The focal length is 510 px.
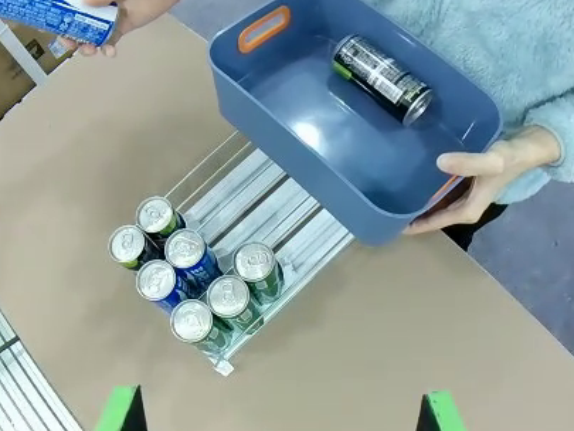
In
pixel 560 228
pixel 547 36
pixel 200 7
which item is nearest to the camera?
pixel 547 36

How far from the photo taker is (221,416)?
0.676m

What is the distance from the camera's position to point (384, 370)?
68.2 centimetres

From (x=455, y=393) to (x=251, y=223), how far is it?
0.393 meters

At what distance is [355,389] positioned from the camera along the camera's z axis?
0.676m

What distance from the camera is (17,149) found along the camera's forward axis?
2.878 ft

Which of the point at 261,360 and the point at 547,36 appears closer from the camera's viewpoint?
the point at 547,36

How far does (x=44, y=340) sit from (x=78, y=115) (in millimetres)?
418

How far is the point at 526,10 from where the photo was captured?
47.7cm

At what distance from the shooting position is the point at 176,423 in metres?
0.677

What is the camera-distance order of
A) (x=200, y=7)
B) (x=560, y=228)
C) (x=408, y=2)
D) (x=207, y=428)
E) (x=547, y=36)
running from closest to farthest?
(x=547, y=36), (x=408, y=2), (x=207, y=428), (x=560, y=228), (x=200, y=7)

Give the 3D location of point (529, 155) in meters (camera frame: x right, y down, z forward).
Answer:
(0.261, -0.069, 0.507)

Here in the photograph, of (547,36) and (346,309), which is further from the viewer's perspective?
(346,309)

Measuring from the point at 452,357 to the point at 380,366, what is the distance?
0.106 metres

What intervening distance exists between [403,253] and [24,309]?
616 mm

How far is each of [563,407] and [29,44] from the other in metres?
2.158

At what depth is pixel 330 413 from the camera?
0.667 m

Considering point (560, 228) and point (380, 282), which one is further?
point (560, 228)

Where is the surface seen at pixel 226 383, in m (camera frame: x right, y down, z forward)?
(-0.086, 0.238, 0.694)

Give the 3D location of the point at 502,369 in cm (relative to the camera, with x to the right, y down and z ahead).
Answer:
(31.3, 21.6, 66.8)

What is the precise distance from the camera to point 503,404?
649 millimetres

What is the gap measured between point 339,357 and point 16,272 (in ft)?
1.823

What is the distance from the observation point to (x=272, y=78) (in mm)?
621
